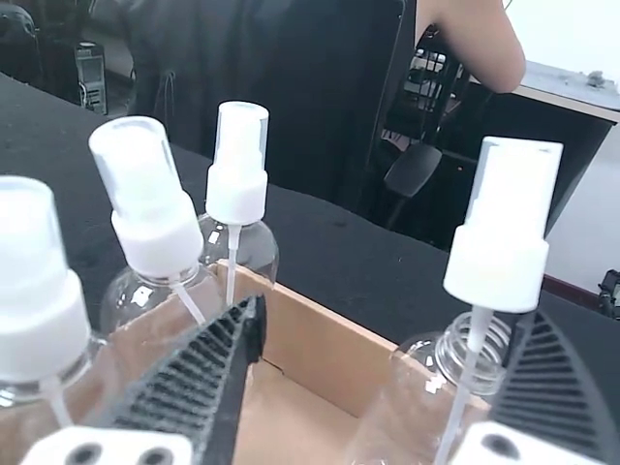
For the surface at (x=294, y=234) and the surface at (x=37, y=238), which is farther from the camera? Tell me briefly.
the surface at (x=294, y=234)
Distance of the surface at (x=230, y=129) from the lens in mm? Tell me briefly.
It's about 155 millimeters away.
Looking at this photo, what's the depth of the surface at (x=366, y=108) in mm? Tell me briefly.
About 510 millimeters.
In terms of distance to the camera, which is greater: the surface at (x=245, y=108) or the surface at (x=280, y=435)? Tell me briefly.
The surface at (x=280, y=435), by depth.
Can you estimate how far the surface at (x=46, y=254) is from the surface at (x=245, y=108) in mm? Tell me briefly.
About 90 millimeters.
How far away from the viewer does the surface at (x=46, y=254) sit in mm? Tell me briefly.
Maybe 93 millimeters.
